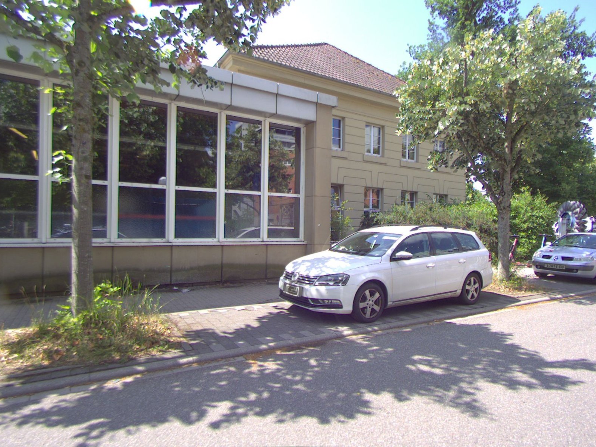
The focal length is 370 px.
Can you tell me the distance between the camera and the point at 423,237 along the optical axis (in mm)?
6737

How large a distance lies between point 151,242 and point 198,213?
206cm

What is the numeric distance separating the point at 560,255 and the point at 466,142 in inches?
160

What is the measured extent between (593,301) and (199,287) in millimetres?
8724

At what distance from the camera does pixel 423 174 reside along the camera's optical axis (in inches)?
818

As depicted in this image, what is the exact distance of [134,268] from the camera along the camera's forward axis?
7.77 metres

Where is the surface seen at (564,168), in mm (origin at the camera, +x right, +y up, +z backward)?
(19380, 3814, -26649)

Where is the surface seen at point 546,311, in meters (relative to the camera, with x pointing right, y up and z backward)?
(4.58, -1.56, -6.74)

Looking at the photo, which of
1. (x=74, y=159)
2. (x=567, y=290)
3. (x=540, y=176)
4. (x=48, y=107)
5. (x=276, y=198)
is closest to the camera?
(x=74, y=159)

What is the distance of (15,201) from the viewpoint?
22.6 ft

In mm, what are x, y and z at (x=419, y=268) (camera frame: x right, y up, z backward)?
(2111, -750, -6344)

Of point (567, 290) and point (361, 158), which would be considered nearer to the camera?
point (567, 290)

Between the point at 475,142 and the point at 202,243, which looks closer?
the point at 202,243

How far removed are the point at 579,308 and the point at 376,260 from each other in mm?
4445

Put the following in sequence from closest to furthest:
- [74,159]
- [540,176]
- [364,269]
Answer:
[74,159] → [364,269] → [540,176]

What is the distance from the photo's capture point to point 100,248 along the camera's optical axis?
7442mm

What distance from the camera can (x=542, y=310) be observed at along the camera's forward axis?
6.88m

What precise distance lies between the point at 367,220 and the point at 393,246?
8.62m

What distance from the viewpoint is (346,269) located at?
5.58 m

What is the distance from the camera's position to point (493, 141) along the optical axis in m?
9.07

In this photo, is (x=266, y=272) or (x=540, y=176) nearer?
(x=266, y=272)

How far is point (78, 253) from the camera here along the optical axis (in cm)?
435

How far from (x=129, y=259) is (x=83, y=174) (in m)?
3.70
